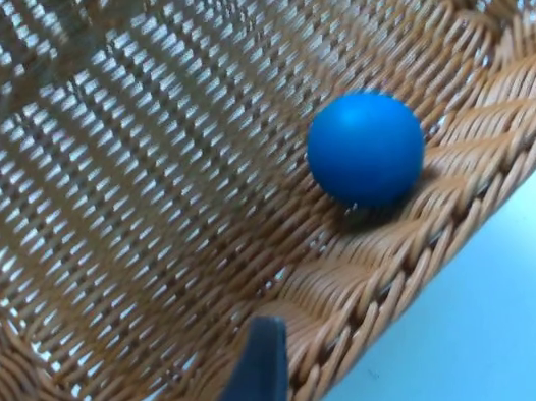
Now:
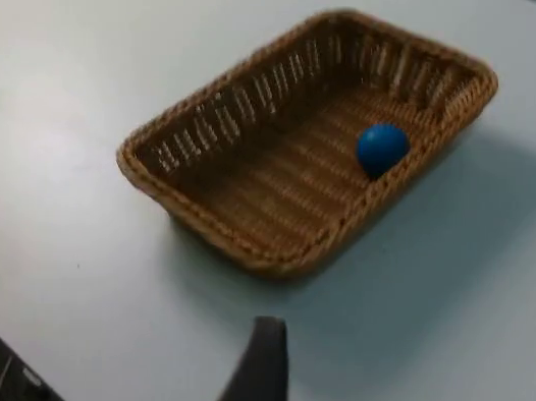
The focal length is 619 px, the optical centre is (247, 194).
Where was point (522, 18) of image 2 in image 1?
out of view
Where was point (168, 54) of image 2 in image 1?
out of view
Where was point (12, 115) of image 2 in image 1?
out of view
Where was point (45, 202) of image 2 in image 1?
out of view
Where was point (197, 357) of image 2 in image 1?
out of view
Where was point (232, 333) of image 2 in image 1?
out of view
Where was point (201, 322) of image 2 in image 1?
out of view
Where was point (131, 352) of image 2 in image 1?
out of view
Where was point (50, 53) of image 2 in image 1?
out of view
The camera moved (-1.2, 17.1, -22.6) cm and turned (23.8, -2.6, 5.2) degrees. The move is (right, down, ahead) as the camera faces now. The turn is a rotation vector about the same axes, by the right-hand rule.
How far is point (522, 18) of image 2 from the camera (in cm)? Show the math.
Same point in image 1: out of view, so can't triangulate
Estimated depth: about 71.4 cm
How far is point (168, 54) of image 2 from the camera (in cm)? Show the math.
Same point in image 1: out of view, so can't triangulate
Estimated depth: about 70.0 cm
